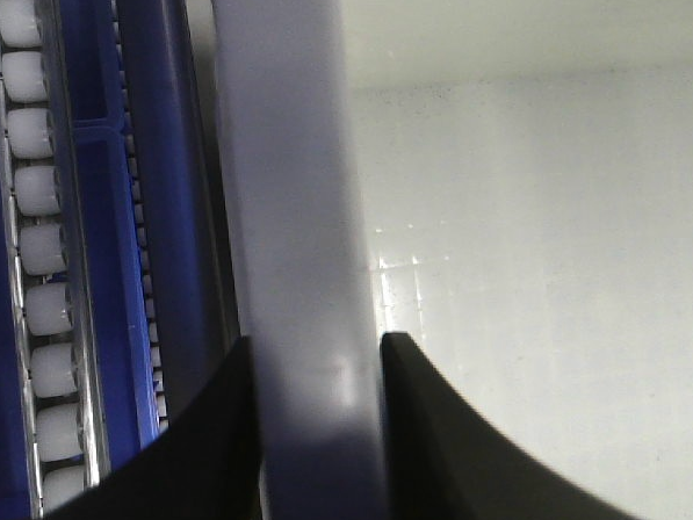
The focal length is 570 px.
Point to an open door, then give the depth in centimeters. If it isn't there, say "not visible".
not visible
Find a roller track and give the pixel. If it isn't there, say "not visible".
(31, 210)
